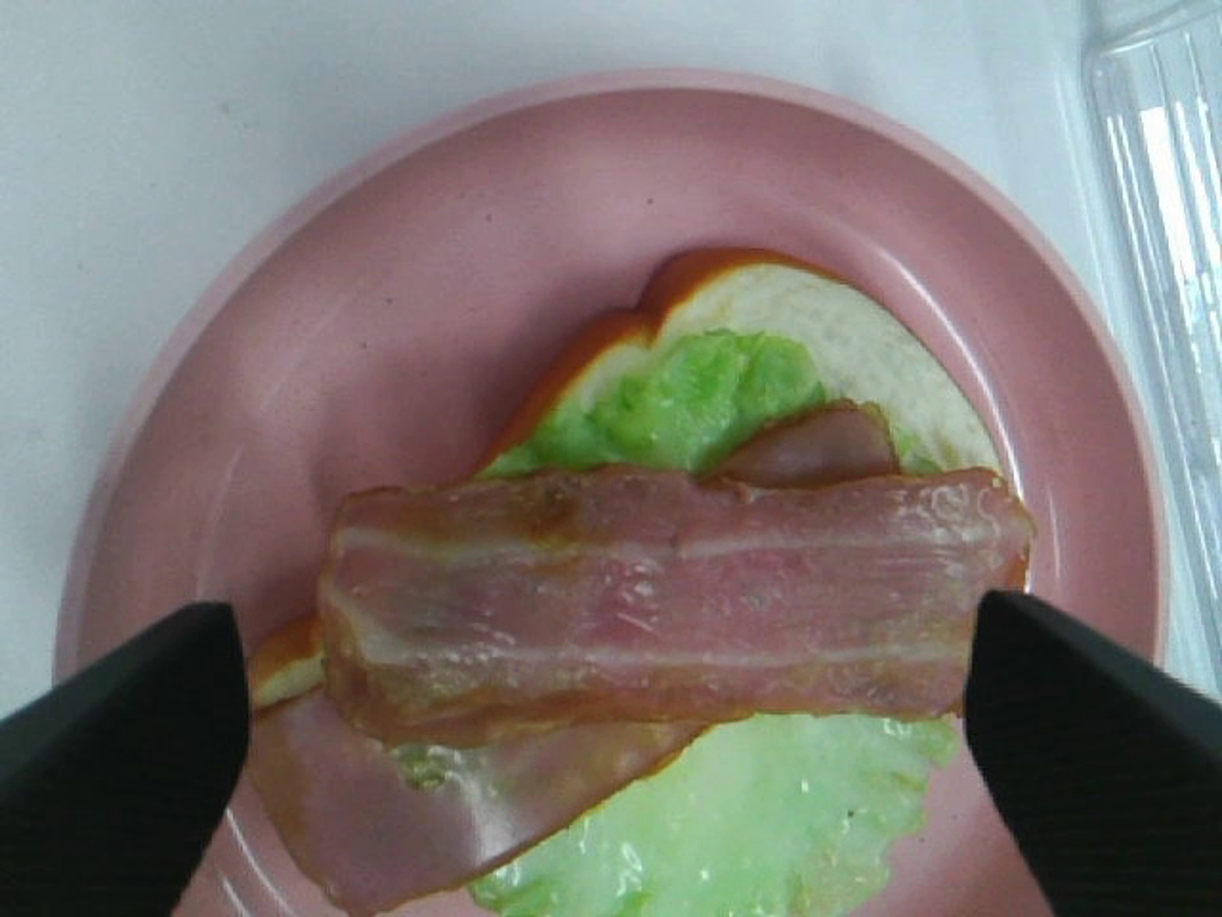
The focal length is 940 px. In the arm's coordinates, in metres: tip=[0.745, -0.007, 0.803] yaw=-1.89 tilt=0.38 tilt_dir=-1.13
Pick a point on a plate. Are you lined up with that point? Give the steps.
Plate: pixel (367, 344)
Going straight down, the gripper lands at: (537, 581)
Error right in the picture ≈ -0.026 m
Error up in the picture ≈ 0.039 m
Picture right, in the arm's axes = (cos(yaw), sin(yaw)) = (cos(-1.89), sin(-1.89)) = (-0.314, -0.949)
Picture up, in the arm's axes = (-sin(yaw), cos(yaw)) = (0.949, -0.314)
Move = error right × picture right + error up × picture up = -0.026 × (-0.314, -0.949) + 0.039 × (0.949, -0.314) = (0.045, 0.012) m
Target = tip + move = (0.745, -0.007) + (0.045, 0.012) = (0.790, 0.005) m
Length of the move = √(0.045² + 0.012²) = 0.047 m
Lined up (within 0.02 m)? 0.047 ≥ 0.02, so no
